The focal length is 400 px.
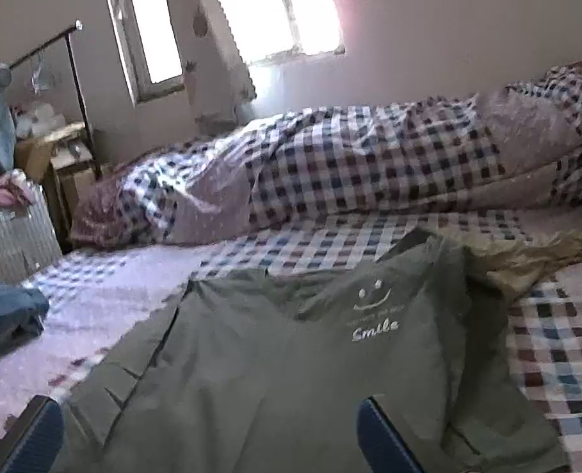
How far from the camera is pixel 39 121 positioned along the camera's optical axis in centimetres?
159.2

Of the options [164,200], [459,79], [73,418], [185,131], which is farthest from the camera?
[185,131]

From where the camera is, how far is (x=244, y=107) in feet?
4.978

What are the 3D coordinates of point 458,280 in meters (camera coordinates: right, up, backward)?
(0.199, -0.045, -0.432)

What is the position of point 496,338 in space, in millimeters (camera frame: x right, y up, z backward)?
(244, -106, -403)

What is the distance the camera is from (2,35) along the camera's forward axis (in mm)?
1634

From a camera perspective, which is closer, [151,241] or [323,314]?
[323,314]

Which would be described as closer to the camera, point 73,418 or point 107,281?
point 73,418

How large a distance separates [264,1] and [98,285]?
1.314m

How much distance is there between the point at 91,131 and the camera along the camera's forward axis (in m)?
1.721

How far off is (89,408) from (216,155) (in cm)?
85.3

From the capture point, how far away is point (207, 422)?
348 mm

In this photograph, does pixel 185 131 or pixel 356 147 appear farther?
pixel 185 131

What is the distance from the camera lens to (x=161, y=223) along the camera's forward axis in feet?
3.477

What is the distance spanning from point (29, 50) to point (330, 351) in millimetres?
2201

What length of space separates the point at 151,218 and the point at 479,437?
978mm

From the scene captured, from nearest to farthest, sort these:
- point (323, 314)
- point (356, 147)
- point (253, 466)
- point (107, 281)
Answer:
point (253, 466), point (323, 314), point (107, 281), point (356, 147)

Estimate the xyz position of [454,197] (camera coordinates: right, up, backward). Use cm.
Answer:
(40.1, 10.2, -90.0)

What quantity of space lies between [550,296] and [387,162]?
0.519 m

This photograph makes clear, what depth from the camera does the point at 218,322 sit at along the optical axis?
0.582m

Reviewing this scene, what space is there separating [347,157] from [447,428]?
2.438ft

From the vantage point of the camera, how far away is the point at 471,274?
0.454 metres

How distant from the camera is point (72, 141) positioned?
5.032ft
